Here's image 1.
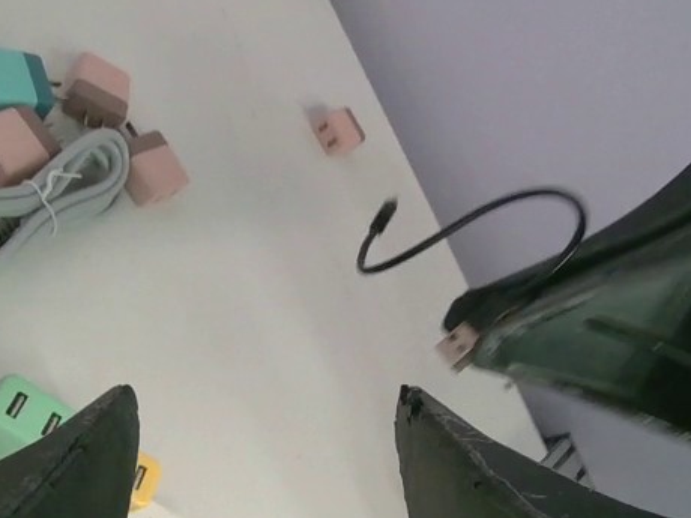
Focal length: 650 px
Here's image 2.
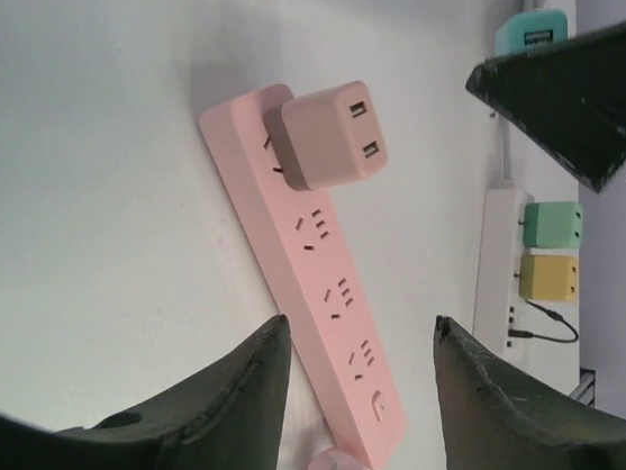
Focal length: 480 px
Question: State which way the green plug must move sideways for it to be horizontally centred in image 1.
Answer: right

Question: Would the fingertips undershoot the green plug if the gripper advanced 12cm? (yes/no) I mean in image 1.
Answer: No

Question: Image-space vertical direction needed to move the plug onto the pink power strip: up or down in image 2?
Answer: down

